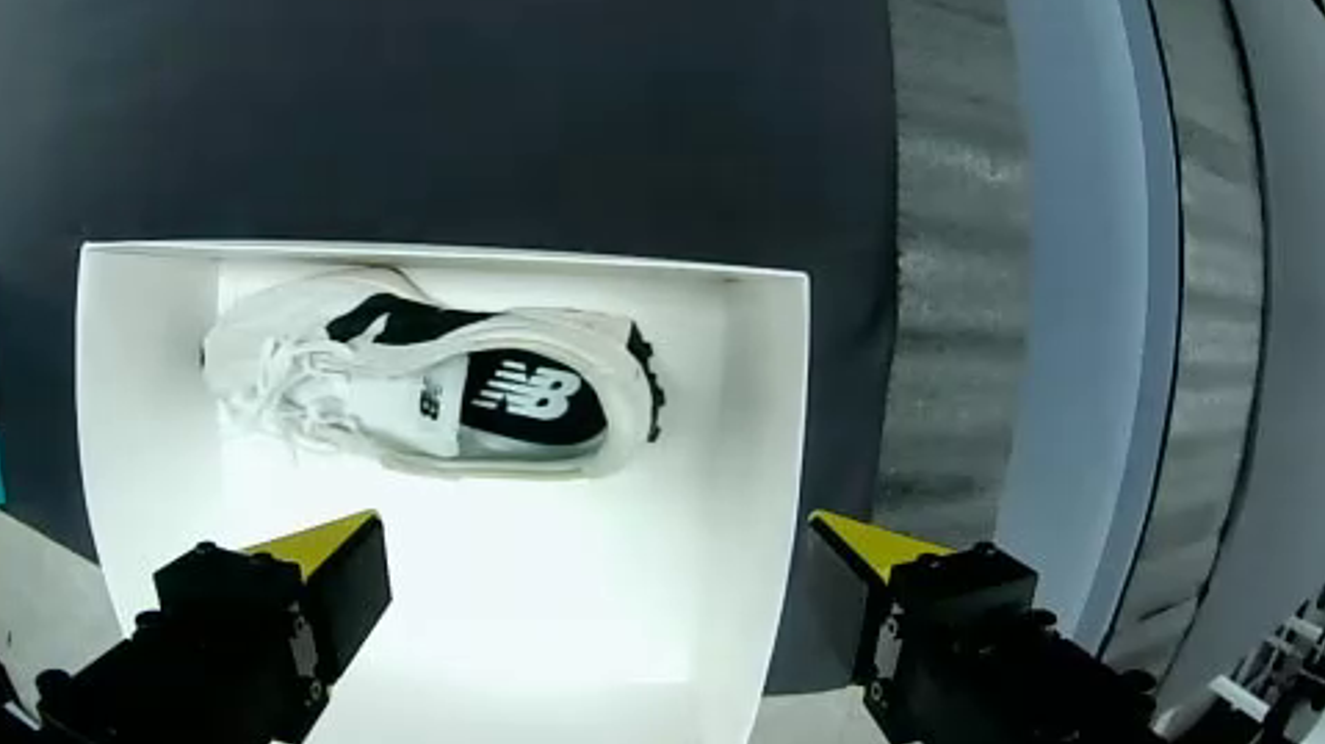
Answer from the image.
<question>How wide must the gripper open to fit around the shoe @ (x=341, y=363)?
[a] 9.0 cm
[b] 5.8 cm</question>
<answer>a</answer>
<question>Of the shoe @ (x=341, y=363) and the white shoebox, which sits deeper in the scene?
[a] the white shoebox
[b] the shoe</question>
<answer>a</answer>
